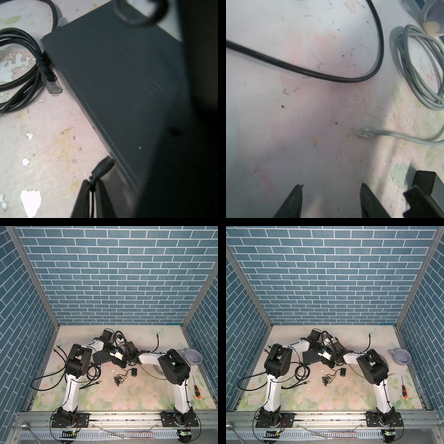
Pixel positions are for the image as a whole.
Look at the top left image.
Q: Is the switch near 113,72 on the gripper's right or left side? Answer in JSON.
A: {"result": "right"}
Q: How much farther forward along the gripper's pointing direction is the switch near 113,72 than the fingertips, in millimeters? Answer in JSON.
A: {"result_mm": 56}
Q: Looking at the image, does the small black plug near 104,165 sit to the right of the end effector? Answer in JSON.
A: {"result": true}
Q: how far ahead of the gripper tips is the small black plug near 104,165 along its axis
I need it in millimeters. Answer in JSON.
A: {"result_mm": 15}
